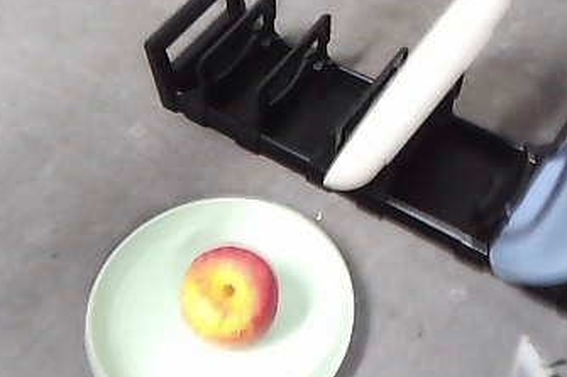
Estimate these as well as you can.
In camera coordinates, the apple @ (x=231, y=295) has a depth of 20.8 inches.
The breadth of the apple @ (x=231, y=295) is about 2.6 inches.
